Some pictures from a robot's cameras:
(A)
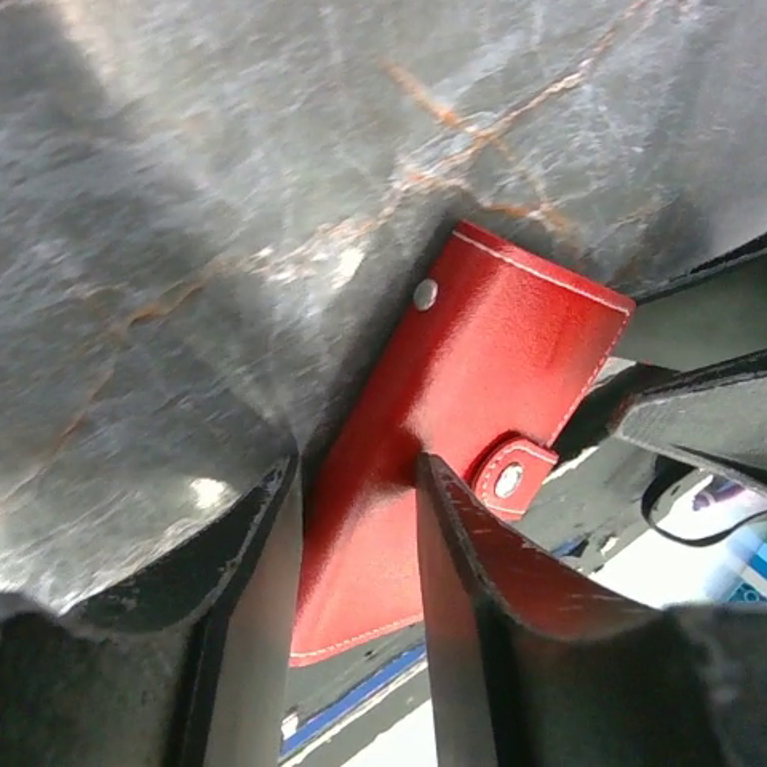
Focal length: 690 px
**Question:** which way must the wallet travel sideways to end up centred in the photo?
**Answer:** left

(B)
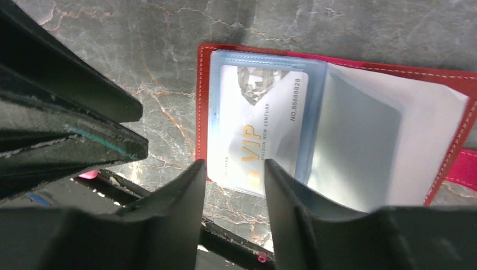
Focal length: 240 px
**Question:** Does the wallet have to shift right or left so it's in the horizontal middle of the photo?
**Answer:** left

